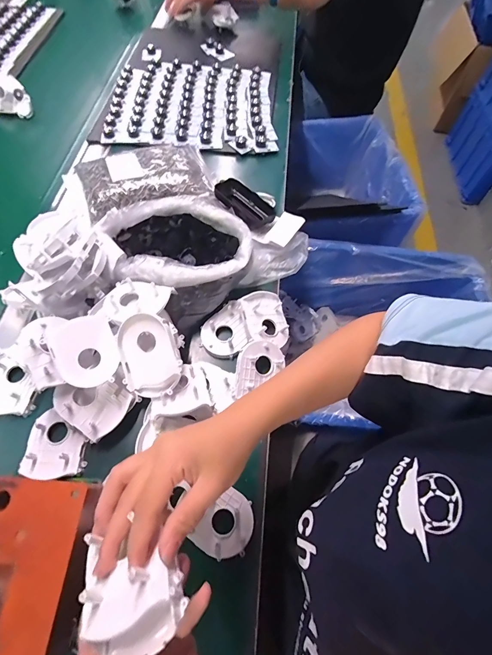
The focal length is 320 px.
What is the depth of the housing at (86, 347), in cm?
36.9
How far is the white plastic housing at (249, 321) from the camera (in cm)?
44.8
